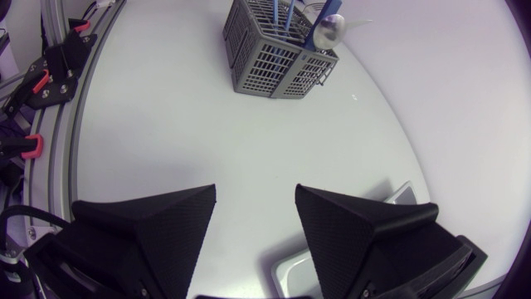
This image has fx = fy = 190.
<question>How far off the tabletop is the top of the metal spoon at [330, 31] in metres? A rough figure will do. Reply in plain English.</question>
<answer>The top of the metal spoon at [330, 31] is 0.19 meters above the tabletop.</answer>
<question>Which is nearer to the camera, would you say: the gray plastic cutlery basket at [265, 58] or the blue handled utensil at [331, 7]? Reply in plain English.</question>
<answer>Of the blue handled utensil at [331, 7] and the gray plastic cutlery basket at [265, 58], the one nearer the lens is the blue handled utensil.</answer>
